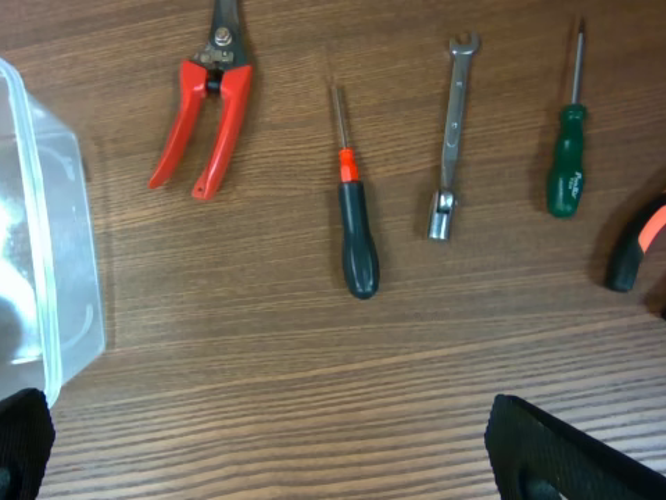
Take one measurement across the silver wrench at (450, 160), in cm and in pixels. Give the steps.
Actual size ≈ 13.8 cm
Opposite edges: (441, 239), (464, 44)
Apparent size = √((464 - 441)² + (239 - 44)²) = 196 px
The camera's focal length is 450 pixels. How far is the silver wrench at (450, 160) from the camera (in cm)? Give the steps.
Distance = focal length · actual size / apparent size = 450 · 13.8 / 196 = 31.7 cm
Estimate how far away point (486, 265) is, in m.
0.299
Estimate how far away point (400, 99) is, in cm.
31.3
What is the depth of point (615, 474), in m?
0.062
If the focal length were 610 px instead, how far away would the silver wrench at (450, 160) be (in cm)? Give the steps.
Distance = focal length · actual size / apparent size = 610 · 13.8 / 196 = 42.9 cm
